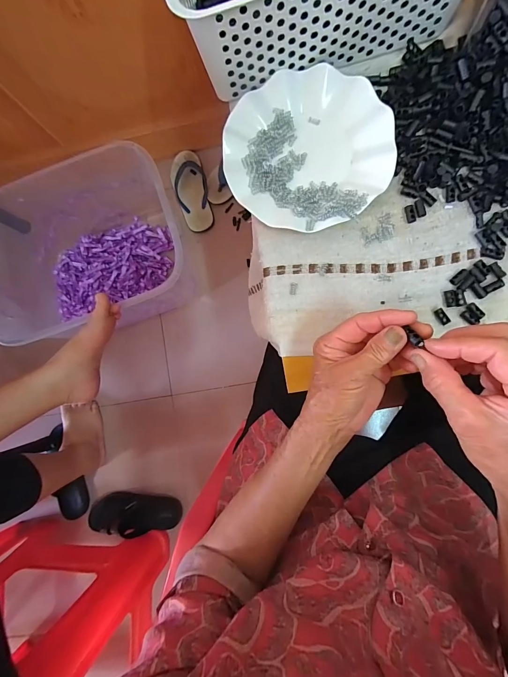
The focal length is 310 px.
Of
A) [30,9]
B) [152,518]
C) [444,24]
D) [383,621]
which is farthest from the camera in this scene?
[152,518]

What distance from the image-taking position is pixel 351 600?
11.10 inches

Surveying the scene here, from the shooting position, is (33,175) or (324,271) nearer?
(324,271)

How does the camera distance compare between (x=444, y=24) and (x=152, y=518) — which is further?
(x=152, y=518)

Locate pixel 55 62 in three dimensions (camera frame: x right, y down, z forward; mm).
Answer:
(-379, -527, 600)

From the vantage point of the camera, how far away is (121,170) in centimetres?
86.8

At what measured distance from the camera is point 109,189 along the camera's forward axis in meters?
0.912

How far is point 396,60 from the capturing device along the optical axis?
0.358 meters

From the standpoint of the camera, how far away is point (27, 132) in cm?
72.8

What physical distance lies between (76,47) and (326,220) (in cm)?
61.7

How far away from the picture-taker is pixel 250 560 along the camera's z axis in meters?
0.321

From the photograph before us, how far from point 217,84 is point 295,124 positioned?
99mm

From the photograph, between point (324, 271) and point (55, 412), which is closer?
point (324, 271)

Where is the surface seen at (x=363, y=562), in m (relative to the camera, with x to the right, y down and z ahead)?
(0.102, 0.208, 0.293)

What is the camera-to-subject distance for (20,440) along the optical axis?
75.8 cm

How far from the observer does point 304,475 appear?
1.024 feet

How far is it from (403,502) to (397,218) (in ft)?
1.138

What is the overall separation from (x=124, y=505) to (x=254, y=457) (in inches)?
21.91

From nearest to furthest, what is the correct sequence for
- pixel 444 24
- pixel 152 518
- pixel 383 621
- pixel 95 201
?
1. pixel 383 621
2. pixel 444 24
3. pixel 152 518
4. pixel 95 201

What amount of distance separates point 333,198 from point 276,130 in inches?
4.27

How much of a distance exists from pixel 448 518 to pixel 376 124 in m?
0.477

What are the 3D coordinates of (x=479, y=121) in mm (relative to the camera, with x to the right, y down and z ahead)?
(233, -225, 325)

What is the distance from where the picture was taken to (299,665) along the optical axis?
217 mm
